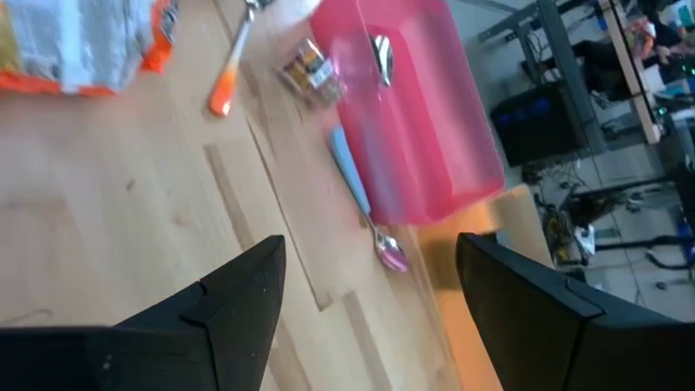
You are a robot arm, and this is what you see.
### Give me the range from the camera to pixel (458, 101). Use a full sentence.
Relative to the camera, pixel (458, 101) sits at a depth of 45.7 centimeters.

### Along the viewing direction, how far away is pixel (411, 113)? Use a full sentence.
Looking through the camera, pixel (411, 113) is about 44.7 centimeters away.

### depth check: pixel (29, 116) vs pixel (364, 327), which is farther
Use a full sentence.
Comparing how far pixel (29, 116) and pixel (364, 327) are from the camera, the farther is pixel (364, 327).

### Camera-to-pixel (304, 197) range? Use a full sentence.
In this image, the depth of pixel (304, 197) is roughly 30.9 centimeters.

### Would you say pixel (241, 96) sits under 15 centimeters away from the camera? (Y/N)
N

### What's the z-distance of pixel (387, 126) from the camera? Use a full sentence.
Looking through the camera, pixel (387, 126) is about 31.2 centimeters away.

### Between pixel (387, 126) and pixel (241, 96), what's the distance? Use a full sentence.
The segment joining pixel (387, 126) and pixel (241, 96) has a length of 12.6 centimeters.

